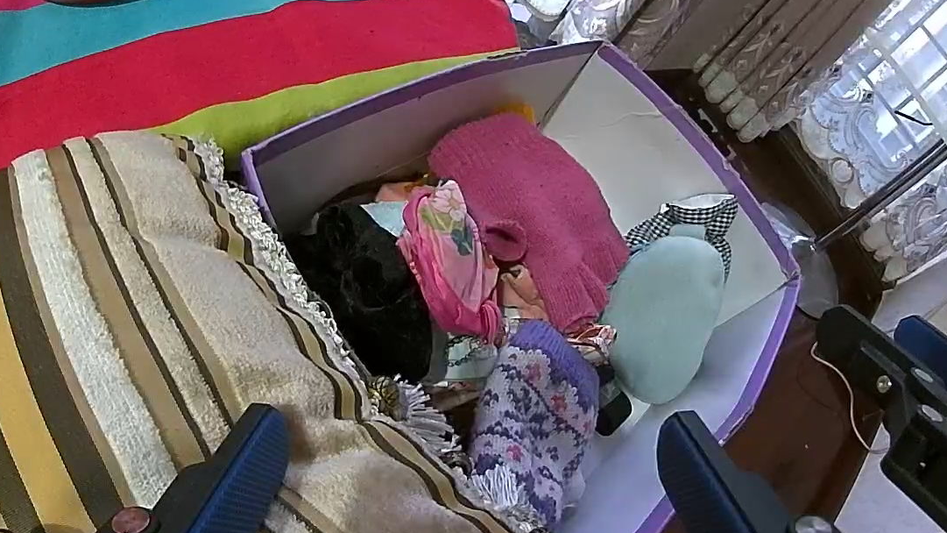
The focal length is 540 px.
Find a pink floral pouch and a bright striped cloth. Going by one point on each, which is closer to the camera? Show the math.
Pink floral pouch: pixel (450, 256), depth ≈ 22.5 cm
Bright striped cloth: pixel (271, 10), depth ≈ 27.8 cm
Comparison: 22.5 < 27.8
Answer: pink floral pouch
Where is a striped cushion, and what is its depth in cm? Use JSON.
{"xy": [43, 361], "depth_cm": 9.6}
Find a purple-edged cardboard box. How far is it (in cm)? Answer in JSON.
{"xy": [761, 361], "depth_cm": 29.8}
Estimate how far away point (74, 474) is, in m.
0.086
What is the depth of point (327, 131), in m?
0.248
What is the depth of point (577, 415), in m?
0.268
